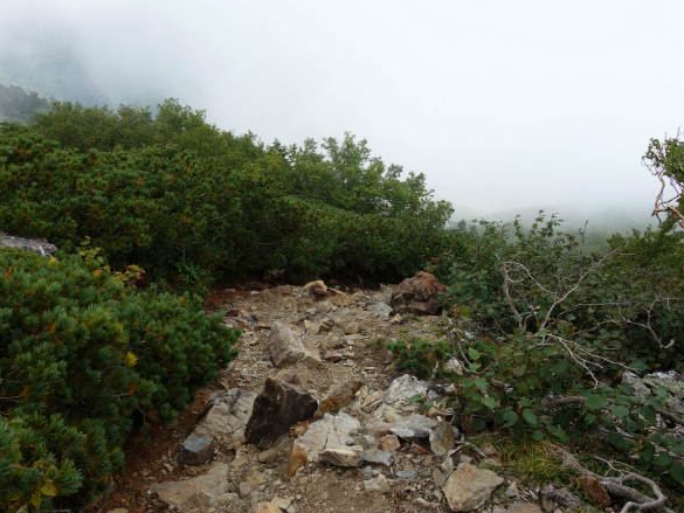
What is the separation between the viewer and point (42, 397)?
7.60ft

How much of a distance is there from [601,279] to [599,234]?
2233cm

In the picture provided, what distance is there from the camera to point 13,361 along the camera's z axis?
2.29 meters

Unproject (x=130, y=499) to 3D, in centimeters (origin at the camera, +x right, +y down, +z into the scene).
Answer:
(-147, 169, 288)

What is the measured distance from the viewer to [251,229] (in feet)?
27.8

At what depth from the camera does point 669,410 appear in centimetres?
272

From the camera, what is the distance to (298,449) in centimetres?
316

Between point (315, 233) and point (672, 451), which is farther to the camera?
point (315, 233)

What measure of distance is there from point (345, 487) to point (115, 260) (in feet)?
15.4

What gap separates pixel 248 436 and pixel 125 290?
6.05ft

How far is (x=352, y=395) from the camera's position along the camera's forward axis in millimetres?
4150

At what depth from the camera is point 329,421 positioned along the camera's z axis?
3596 mm

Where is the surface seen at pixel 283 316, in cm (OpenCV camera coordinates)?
(-98, 100, 700)

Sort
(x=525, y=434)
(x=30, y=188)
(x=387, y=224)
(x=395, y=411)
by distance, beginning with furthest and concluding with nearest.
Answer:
1. (x=387, y=224)
2. (x=30, y=188)
3. (x=395, y=411)
4. (x=525, y=434)

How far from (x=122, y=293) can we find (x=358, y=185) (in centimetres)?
2356

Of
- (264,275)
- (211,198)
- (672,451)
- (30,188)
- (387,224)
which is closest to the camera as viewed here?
(672,451)

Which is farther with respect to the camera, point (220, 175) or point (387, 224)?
point (387, 224)

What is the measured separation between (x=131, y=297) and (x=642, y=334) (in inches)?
237

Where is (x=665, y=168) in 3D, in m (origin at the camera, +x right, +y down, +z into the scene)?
(5.23, -1.41, 6.76)

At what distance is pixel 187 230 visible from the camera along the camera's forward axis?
6641 millimetres

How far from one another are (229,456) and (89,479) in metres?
1.24

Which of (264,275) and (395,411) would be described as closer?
(395,411)

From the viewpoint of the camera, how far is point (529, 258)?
6.52m
